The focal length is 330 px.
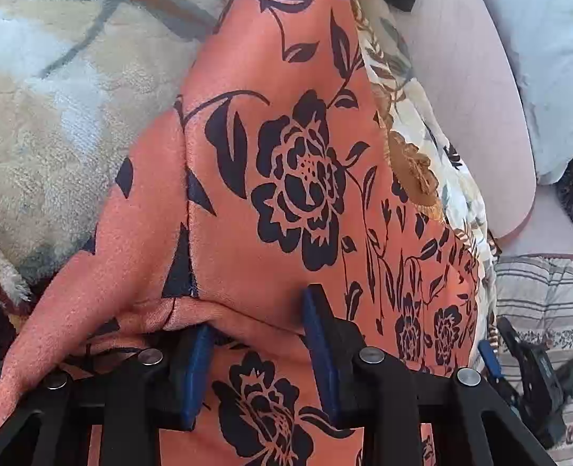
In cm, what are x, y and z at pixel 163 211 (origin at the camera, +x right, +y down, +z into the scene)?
(-3.4, -0.6, 8.6)

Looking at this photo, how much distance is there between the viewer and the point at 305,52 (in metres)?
0.126

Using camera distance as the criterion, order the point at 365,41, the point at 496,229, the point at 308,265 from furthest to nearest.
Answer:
the point at 496,229 > the point at 365,41 > the point at 308,265

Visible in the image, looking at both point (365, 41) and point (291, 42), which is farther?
point (365, 41)

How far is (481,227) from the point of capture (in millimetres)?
721

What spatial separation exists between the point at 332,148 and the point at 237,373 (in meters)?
0.110

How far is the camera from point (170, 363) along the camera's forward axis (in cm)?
7.6

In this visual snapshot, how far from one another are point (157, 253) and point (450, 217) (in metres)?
0.567

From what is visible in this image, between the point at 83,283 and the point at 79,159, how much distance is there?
0.064 m

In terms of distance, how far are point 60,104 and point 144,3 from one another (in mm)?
85

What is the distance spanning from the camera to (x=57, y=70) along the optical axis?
0.331 feet

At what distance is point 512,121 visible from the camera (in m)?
0.626

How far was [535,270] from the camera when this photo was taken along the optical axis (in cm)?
81.6

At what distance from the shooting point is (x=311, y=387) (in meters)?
0.141

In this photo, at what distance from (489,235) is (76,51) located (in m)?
0.951

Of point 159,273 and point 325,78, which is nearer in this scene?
point 159,273

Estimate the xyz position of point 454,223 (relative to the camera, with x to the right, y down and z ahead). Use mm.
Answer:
(319, -12, 559)

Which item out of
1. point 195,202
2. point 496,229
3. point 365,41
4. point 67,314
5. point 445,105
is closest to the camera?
point 67,314

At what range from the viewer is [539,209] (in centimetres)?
87.5

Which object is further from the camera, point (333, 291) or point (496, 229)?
point (496, 229)

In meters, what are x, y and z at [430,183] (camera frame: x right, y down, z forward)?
(0.167, -0.054, 0.347)

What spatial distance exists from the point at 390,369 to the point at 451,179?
57.3 centimetres

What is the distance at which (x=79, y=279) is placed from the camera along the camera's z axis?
7.0 cm
